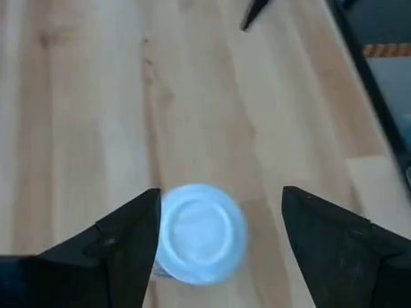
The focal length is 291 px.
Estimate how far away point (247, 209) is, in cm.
24.7
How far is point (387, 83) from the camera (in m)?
0.320
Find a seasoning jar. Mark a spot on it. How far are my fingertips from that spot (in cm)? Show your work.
Where the fingertips would meet: at (219, 199), depth ≈ 11.0 cm
Seasoning jar: at (195, 232), depth ≈ 13.0 cm
Ahead = object depth - fingertip depth = 13.0 - 11.0 = 2.0 cm
Right of the fingertips ≈ -0.9 cm
Down from the fingertips ≈ 1.8 cm
Distance = sqrt(ahead^2 + right^2 + down^2) = sqrt(2.0^2 + (-0.9)^2 + 1.8^2) = 2.8 cm
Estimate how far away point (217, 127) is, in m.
0.272
